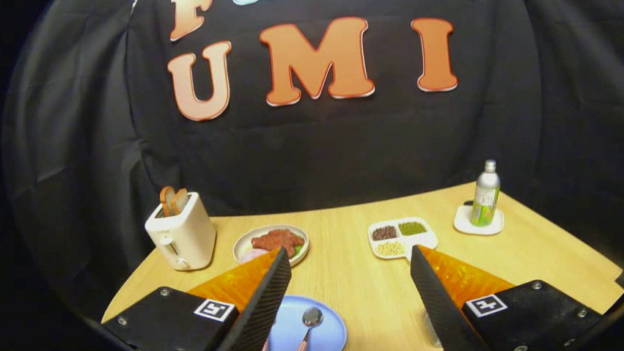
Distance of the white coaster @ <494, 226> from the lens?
~44.3 centimeters
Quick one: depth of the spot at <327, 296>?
~40.4 centimeters
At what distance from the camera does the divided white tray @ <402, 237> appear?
~50.6 centimeters
